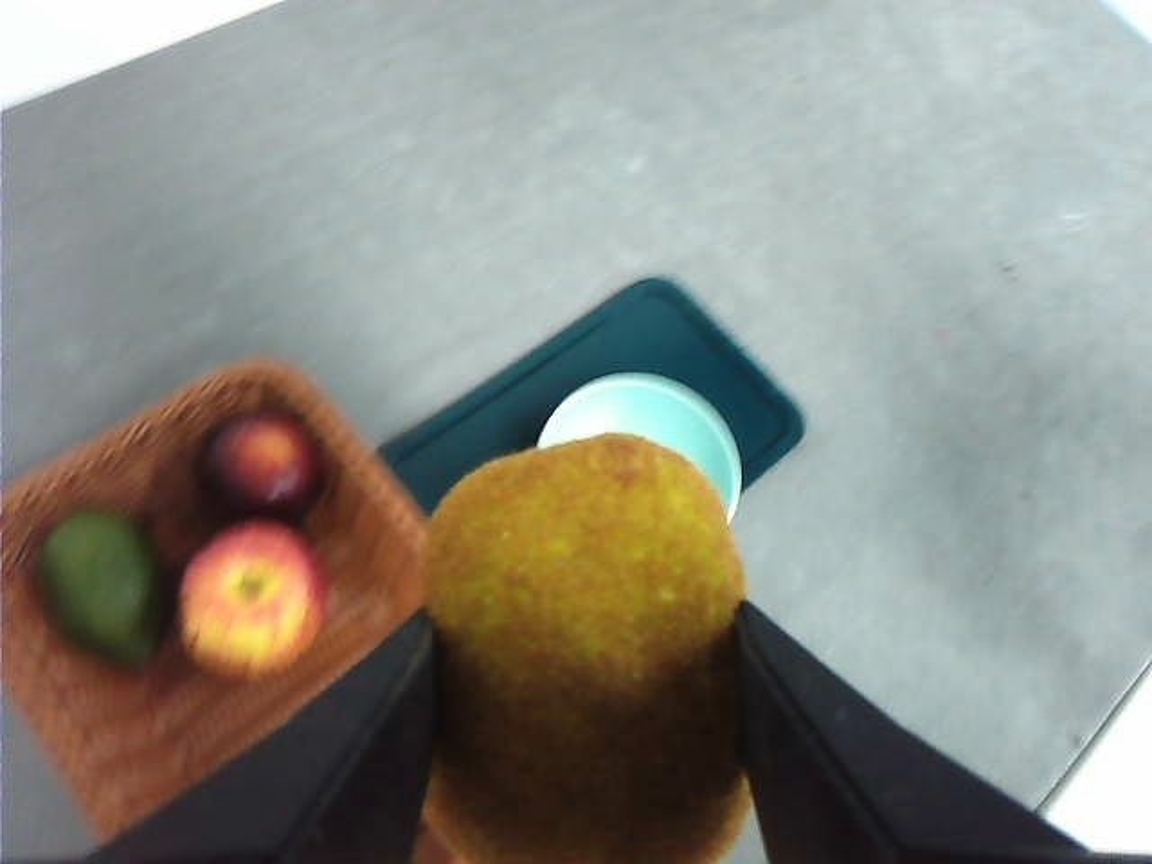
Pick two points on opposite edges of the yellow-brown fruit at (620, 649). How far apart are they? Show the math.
Real span ≈ 4.0 cm
Edge pixels: (441, 652), (732, 648)
Apparent span = √((732 - 441)² + (652 - 648)²) = 291 px
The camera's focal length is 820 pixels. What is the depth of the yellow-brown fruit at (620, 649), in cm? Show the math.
Distance = focal length × real span / apparent span = 820 × 4.0 / 291 = 11.3 cm
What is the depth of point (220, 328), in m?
0.531
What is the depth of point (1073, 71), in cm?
77.2
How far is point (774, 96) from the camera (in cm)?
69.8
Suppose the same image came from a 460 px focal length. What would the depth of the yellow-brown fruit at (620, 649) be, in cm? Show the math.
Distance = focal length × real span / apparent span = 460 × 4.0 / 291 = 6.3 cm
